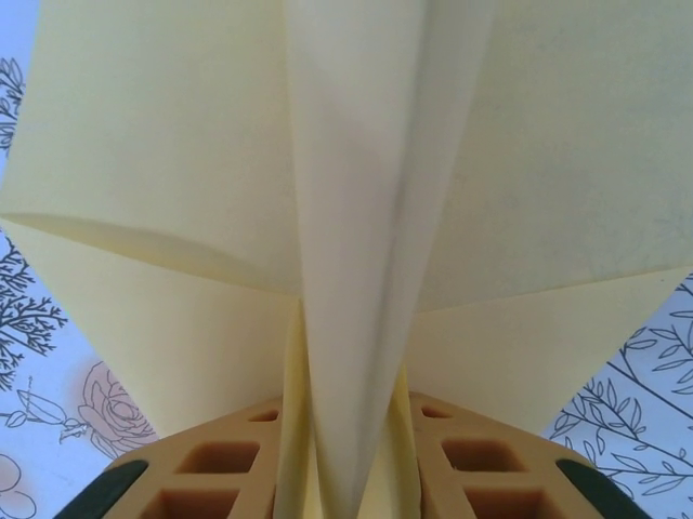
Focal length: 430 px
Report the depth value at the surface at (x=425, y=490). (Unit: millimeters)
Close to 59mm.

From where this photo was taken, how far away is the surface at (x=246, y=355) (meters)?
Close to 0.091m.

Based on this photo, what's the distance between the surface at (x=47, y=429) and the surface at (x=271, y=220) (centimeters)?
Best guess: 7.4cm.

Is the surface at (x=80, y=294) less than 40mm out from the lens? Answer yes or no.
No

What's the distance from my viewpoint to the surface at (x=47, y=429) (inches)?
The camera is 3.9in from the surface at (x=47, y=429).

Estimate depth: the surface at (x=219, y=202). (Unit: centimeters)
Maybe 8.4cm.

